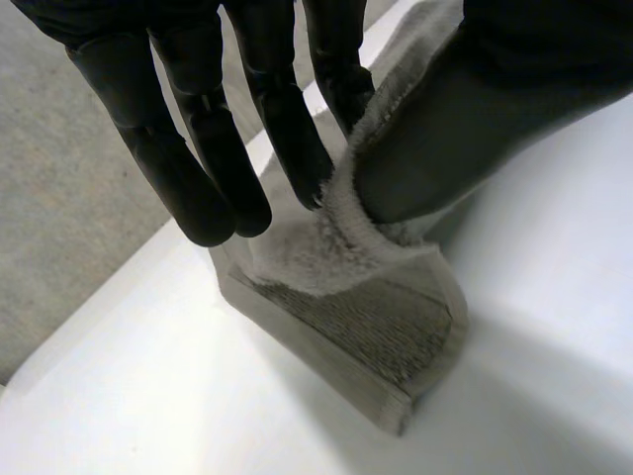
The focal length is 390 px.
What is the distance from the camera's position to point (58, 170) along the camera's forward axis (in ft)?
1.884

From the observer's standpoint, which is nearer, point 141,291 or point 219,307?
point 219,307

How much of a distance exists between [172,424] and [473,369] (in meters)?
0.194

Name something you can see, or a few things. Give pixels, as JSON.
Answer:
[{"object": "towel", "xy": [366, 317]}]

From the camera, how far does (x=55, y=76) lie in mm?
549

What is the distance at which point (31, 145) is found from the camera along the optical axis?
552 millimetres

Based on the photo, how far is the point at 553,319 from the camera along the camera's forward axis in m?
0.143

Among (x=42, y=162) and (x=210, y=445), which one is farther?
(x=42, y=162)

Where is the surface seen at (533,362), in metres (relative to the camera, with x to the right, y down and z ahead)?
(0.077, 0.043, 0.137)

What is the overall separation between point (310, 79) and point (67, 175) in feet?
1.461

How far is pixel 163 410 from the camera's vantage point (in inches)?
10.41

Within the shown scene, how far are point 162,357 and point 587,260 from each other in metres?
0.303

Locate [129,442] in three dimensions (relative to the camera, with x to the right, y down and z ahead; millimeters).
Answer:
(-129, 138, 263)

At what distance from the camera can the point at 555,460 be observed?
0.114 m

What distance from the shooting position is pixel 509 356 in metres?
0.143

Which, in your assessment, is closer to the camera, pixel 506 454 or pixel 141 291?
pixel 506 454

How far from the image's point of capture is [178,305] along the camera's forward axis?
1.233 feet
